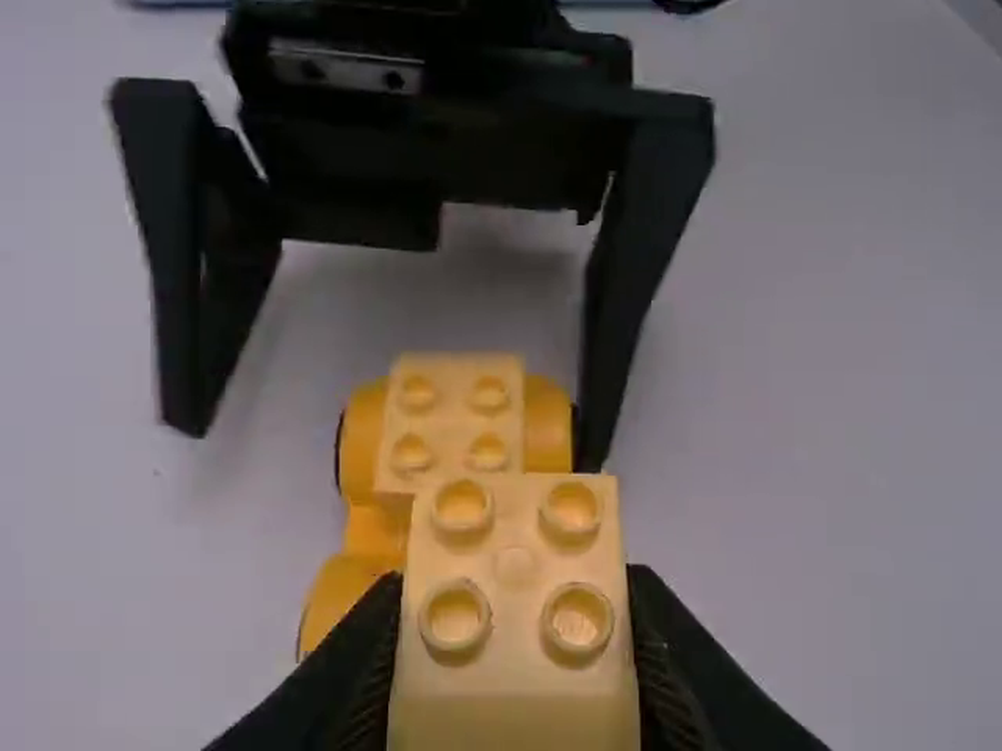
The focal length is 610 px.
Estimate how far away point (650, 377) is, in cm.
19.5
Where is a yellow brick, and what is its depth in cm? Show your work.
Location: (517, 642)
Opposite edges: (401, 612), (628, 612)
Apparent span = 628 - 401 = 227 px
Actual span ≈ 3.0 cm
Distance = focal length × actual span / apparent span = 610 × 3.0 / 227 = 8.1 cm
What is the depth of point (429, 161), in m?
0.166
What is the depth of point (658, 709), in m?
0.070
